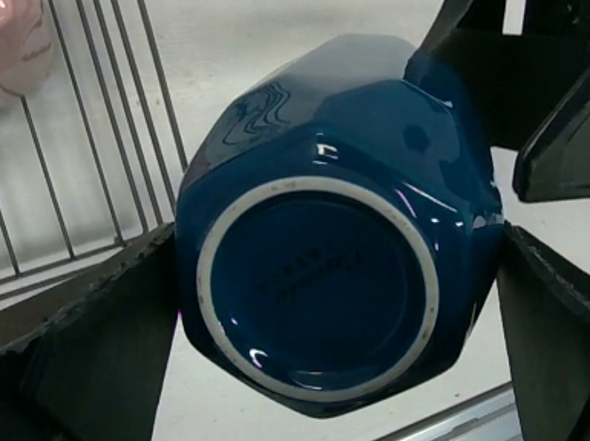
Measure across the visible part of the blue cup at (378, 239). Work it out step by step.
Actual size ≈ 6.5 cm
Edge pixels: (199, 150), (485, 293)
Apparent size = sqrt((485 - 199)^2 + (293 - 150)^2) = 320 px
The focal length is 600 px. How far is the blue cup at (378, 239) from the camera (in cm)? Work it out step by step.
Depth = focal length * actual size / apparent size = 600 * 6.5 / 320 = 12.2 cm
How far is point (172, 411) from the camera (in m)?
0.117
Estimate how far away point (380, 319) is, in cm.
11.6
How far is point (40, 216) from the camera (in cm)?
37.9
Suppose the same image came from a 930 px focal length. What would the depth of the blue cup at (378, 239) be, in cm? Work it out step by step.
Depth = focal length * actual size / apparent size = 930 * 6.5 / 320 = 18.9 cm
